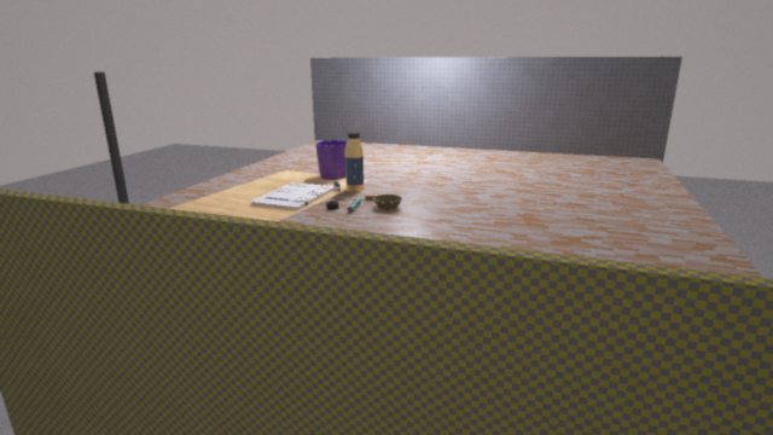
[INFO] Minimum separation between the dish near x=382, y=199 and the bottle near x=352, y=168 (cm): 12 centimeters
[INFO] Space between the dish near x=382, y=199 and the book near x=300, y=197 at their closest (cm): 15 centimeters
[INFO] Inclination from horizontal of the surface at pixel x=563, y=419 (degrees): 90°
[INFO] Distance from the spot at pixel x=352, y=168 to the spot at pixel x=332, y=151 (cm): 13 centimeters
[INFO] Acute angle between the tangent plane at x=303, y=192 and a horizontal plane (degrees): 0°
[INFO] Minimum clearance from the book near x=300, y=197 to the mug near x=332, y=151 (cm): 9 centimeters
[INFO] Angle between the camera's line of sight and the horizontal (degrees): 19°
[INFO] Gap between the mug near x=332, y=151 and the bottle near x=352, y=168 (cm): 8 centimeters
